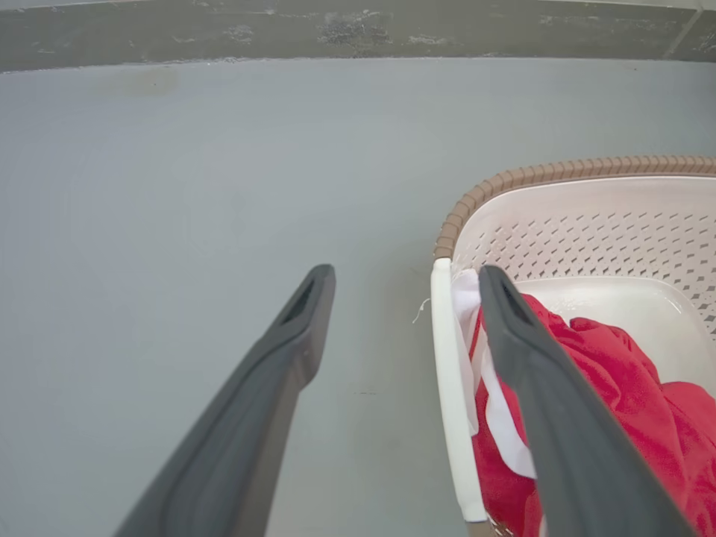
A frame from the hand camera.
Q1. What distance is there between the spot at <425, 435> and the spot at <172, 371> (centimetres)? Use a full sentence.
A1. A straight line from the spot at <425, 435> to the spot at <172, 371> would be 22.7 cm long.

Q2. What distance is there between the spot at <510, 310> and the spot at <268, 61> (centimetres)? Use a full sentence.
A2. A straight line from the spot at <510, 310> to the spot at <268, 61> would be 44.5 cm long.

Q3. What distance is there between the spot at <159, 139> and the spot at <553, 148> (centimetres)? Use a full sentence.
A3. A straight line from the spot at <159, 139> to the spot at <553, 148> would be 42.0 cm long.

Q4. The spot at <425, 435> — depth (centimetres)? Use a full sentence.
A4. The z-distance from the camera to the spot at <425, 435> is 28.8 cm.

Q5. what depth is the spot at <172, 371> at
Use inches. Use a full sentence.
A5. Along the camera's viewing axis, the spot at <172, 371> is 13.3 in out.

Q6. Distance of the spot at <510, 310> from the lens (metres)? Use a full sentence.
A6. From the lens, the spot at <510, 310> is about 0.086 m away.

